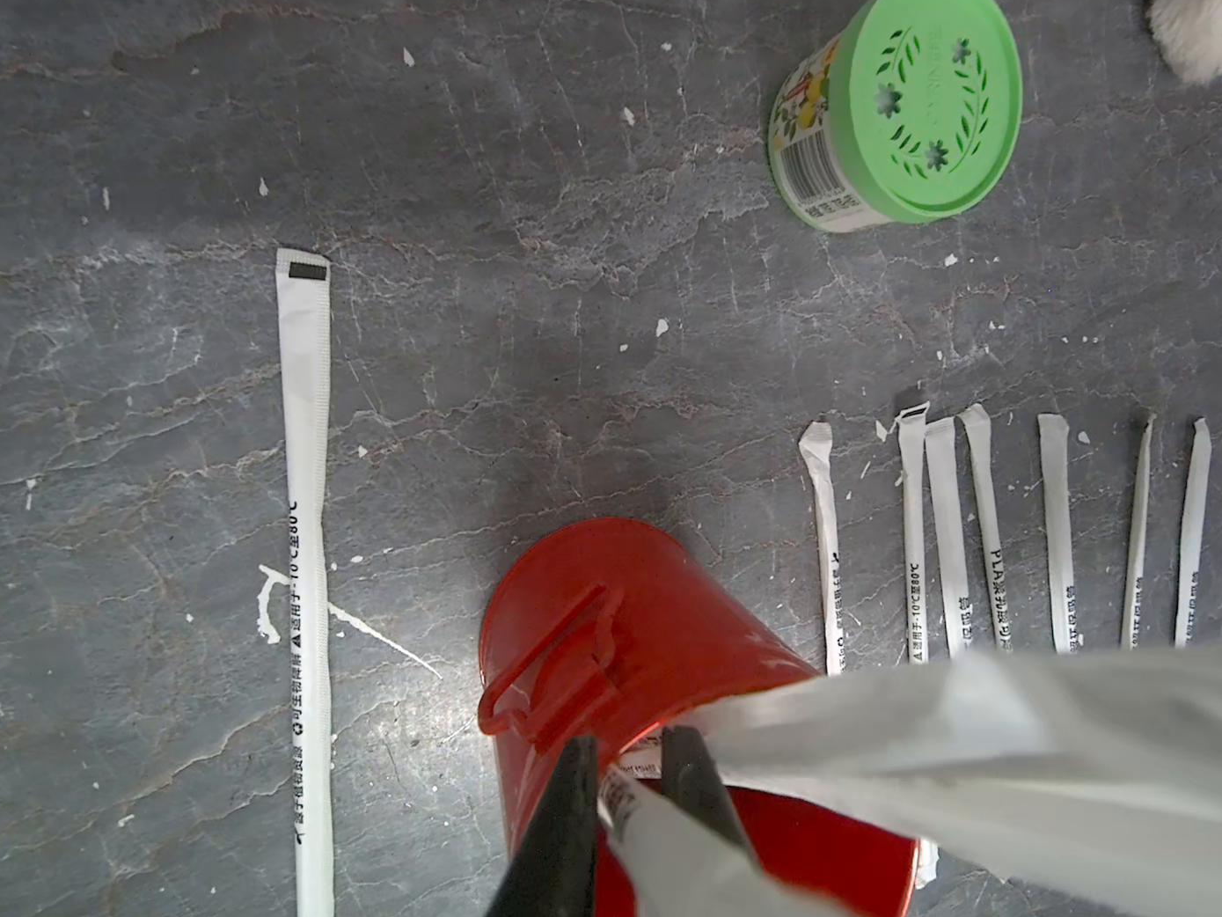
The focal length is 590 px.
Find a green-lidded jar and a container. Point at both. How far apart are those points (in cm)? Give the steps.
Green-lidded jar: pixel (894, 121), depth ~ 18.4 cm
Container: pixel (618, 639), depth ~ 13.9 cm
Difference across the image ~ 16.0 cm
Depth difference = 18.4 - 13.9 = 4.5 cm
Straight-line distance = sqrt(difference across the image**2 + depth difference**2) = sqrt(16.0**2 + 4.5**2) = 16.6 cm
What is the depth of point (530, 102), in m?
0.197
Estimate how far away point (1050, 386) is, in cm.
28.7
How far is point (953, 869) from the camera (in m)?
0.312
